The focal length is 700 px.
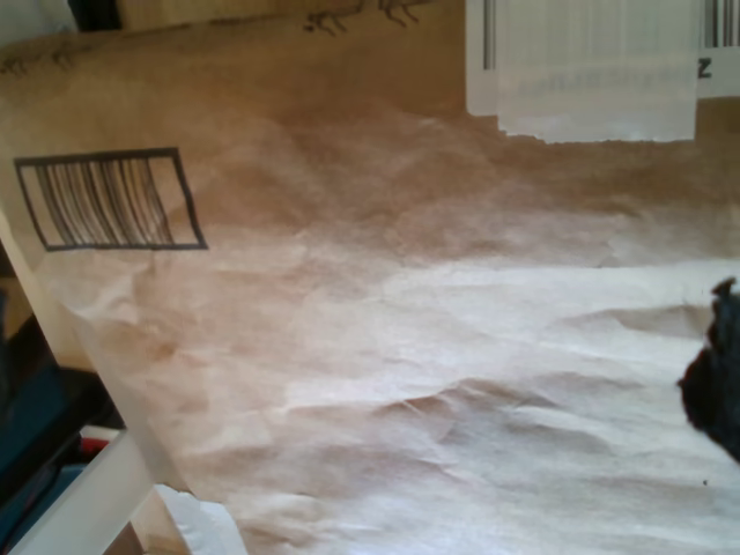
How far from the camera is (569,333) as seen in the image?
0.23 meters

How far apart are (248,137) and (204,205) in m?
0.03

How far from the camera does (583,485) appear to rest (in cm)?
28.3

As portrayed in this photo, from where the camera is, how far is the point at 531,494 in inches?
11.64

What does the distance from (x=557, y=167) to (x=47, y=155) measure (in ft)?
0.57

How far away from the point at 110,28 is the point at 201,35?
143 mm

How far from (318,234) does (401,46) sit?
0.06 metres

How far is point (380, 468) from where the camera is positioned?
0.32 meters

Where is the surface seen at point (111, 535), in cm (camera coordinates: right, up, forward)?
(-17.7, -17.6, 49.2)

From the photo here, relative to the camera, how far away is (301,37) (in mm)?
205

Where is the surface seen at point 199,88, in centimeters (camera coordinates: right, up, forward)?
(-5.2, 6.0, 21.9)

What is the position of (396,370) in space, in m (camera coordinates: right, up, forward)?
(0.011, -0.034, 0.270)

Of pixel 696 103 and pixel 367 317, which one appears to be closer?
pixel 696 103

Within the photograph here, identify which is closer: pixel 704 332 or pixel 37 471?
pixel 704 332

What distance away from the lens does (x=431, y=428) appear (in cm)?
29.2

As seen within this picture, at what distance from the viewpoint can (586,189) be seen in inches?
7.53

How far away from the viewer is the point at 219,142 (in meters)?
0.22

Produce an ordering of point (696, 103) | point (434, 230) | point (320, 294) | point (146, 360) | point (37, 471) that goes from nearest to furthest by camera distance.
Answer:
1. point (696, 103)
2. point (434, 230)
3. point (320, 294)
4. point (146, 360)
5. point (37, 471)

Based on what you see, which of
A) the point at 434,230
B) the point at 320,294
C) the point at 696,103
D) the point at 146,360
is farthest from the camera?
the point at 146,360

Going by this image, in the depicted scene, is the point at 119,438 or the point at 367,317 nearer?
the point at 367,317

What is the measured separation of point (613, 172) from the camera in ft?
0.62

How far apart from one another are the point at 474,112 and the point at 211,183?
0.295 ft

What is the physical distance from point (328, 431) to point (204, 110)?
157mm
